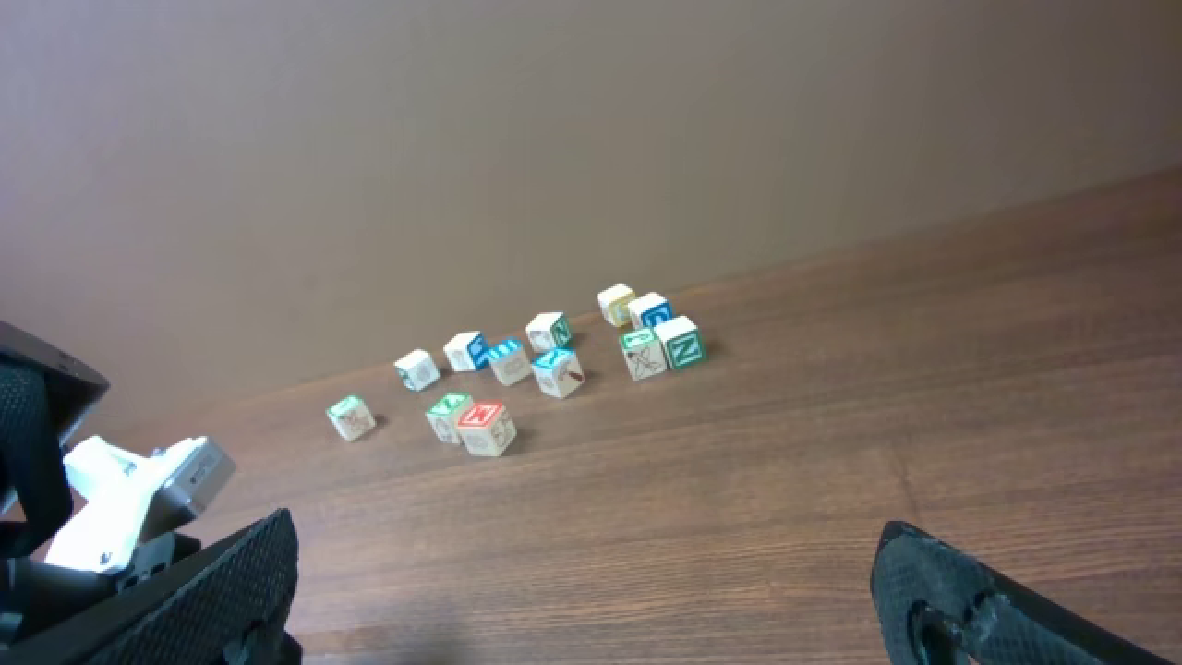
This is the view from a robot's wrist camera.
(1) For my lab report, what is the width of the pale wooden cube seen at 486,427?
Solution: around 3.9 cm
